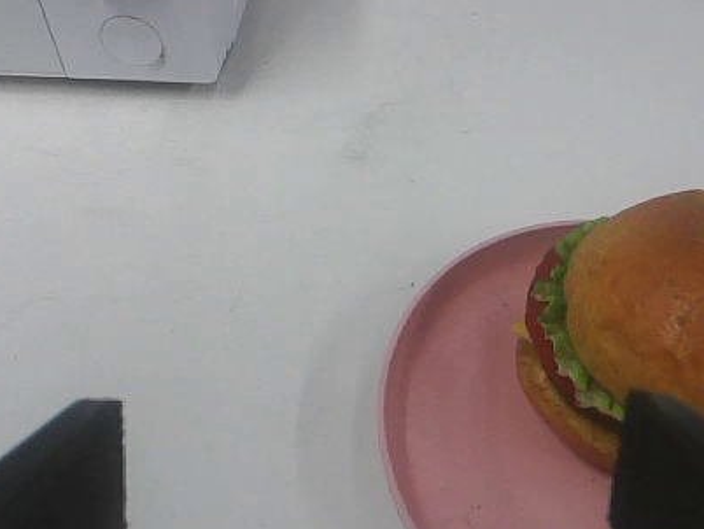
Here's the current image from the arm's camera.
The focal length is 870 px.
camera range to the burger at <685, 310> = 30.9 cm
camera range to point <410, 83> = 54.3 cm
camera range to point <130, 456> = 39.3 cm
